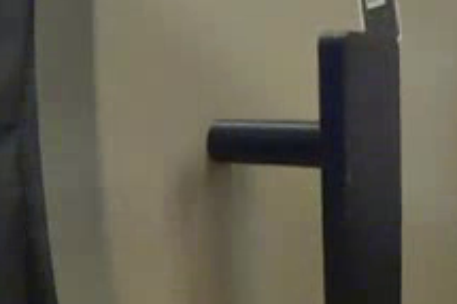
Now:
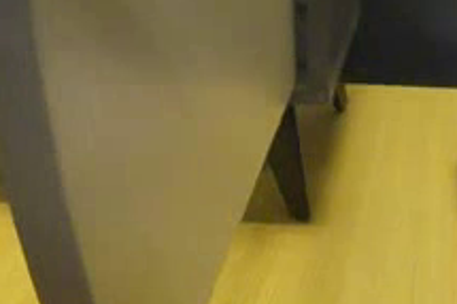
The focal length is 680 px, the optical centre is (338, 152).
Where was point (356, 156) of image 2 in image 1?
out of view
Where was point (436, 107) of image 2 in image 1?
out of view
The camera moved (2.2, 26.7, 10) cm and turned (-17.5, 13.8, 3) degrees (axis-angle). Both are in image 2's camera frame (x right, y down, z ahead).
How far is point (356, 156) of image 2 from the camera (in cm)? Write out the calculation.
In image 1: out of view, so can't triangulate
Estimated depth ≈ 62.8 cm
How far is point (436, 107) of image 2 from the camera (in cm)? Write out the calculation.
In image 1: out of view, so can't triangulate
Estimated depth ≈ 73.1 cm
